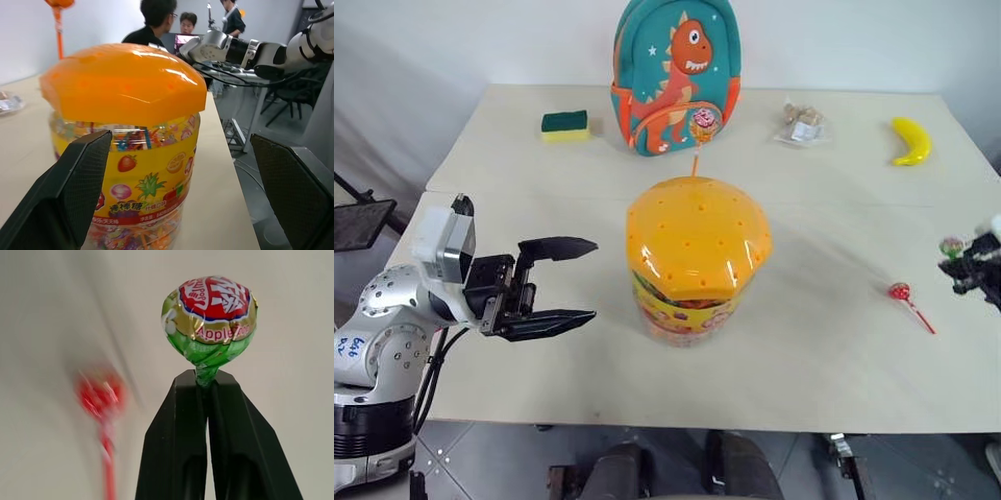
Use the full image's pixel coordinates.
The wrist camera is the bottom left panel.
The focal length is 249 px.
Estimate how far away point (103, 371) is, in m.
0.147
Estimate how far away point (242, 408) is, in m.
0.071
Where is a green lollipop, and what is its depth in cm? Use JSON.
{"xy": [210, 319], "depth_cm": 6.8}
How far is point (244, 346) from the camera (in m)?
0.073
